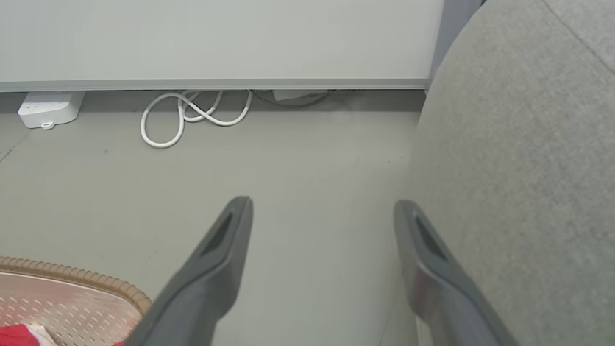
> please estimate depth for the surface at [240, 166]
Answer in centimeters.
59.5 centimeters
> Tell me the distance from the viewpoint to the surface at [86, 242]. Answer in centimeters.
50.2 centimeters
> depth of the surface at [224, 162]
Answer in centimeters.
60.5 centimeters
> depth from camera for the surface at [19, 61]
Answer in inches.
24.9 inches
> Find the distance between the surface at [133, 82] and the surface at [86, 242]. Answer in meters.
0.294 meters
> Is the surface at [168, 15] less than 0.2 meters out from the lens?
no
